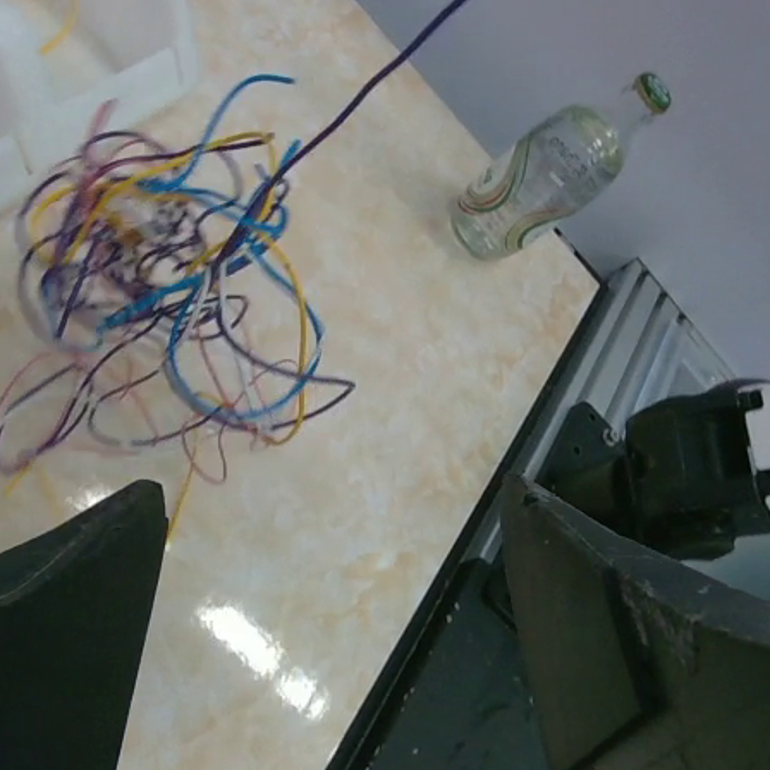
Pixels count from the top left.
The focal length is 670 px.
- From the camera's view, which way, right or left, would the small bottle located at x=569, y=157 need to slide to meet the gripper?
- left
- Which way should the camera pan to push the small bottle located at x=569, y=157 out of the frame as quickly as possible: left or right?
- left
